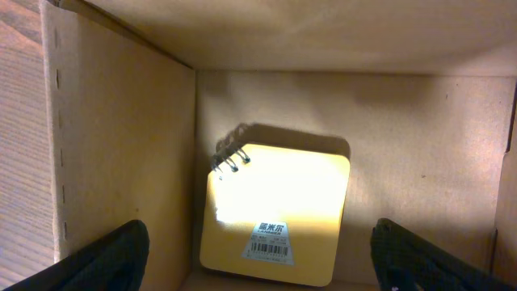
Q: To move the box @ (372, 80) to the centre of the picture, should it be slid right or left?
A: left
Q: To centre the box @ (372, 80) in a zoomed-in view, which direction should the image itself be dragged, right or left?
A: left
